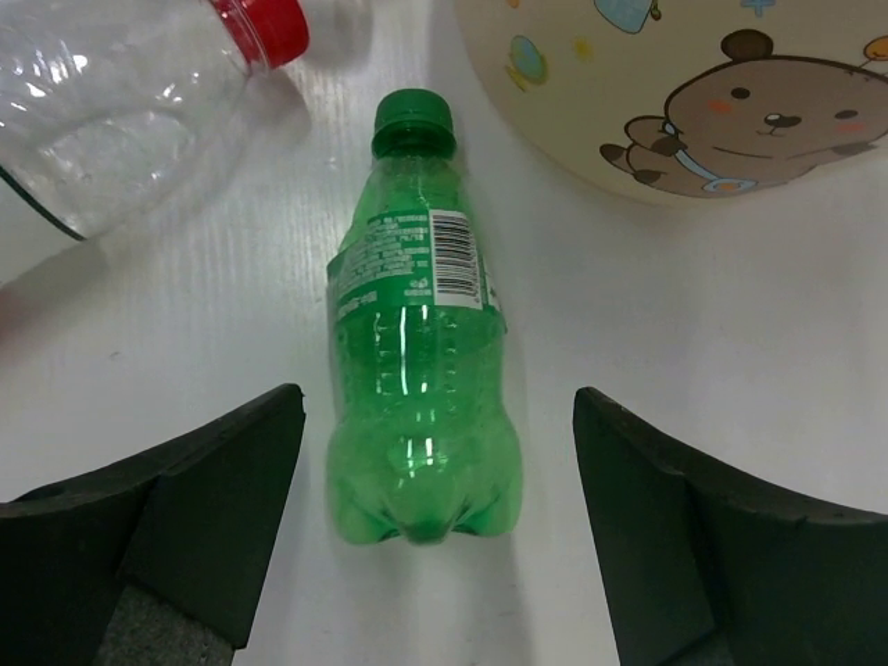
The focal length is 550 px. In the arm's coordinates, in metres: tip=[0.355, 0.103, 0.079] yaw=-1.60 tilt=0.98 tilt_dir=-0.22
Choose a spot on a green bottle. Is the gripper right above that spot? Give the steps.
Green bottle: at (418, 401)
Spot straight below the gripper: (427, 397)
Offset right in the picture ≈ -0.003 m
Offset up in the picture ≈ -0.001 m
Picture right, in the arm's axes = (cos(yaw), sin(yaw)) = (cos(-1.60), sin(-1.60)) = (-0.029, -1.000)
Picture up, in the arm's axes = (-sin(yaw), cos(yaw)) = (1.000, -0.029)
Move = offset right × picture right + offset up × picture up = -0.003 × (-0.029, -1.000) + (-0.001) × (1.000, -0.029) = (-0.001, 0.003) m
New position = tip + move = (0.355, 0.103) + (-0.001, 0.003) = (0.354, 0.106) m
Length of the move = √((-0.001)² + 0.003²) = 0.003 m
Lined up (within 0.02 m)? 0.003 < 0.02, so yes
